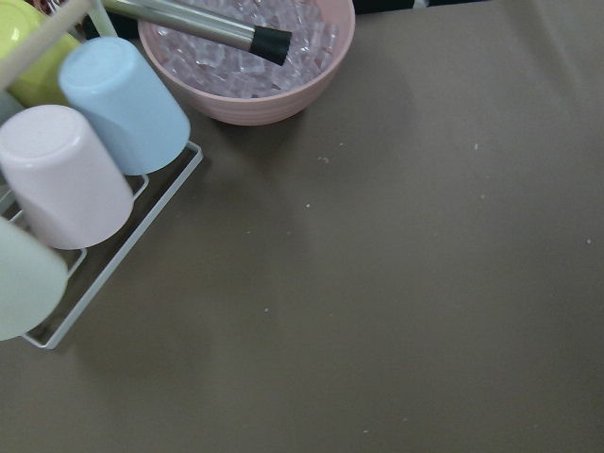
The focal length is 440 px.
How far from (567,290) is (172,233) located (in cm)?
38.4

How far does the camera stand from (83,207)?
301mm

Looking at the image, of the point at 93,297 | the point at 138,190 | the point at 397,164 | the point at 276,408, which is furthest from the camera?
the point at 397,164

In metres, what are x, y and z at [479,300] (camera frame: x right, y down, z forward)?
(0.167, 0.067, 0.413)

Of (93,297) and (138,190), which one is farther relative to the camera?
(138,190)

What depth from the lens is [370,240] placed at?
430mm

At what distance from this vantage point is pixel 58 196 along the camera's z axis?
0.287m

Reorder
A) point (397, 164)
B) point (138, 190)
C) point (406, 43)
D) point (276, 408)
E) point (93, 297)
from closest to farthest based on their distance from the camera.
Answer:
point (276, 408) → point (93, 297) → point (138, 190) → point (397, 164) → point (406, 43)

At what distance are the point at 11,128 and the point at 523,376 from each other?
442mm

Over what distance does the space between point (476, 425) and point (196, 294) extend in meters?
0.269

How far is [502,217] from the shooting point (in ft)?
1.460

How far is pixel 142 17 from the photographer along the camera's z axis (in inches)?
14.25

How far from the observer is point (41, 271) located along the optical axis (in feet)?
0.968

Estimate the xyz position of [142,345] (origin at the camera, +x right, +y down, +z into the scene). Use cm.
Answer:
(-14.0, 10.3, 38.5)

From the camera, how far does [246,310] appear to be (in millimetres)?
401

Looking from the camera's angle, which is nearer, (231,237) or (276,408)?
(276,408)

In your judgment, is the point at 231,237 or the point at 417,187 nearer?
the point at 231,237

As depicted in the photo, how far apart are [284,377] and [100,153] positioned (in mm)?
233

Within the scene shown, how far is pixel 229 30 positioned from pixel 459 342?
34.4 centimetres

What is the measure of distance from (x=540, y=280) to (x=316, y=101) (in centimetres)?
29.3

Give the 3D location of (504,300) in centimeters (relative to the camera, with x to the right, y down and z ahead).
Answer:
(19.0, 6.7, 41.4)

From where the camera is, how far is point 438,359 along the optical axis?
1.287ft

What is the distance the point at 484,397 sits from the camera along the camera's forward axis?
382 millimetres
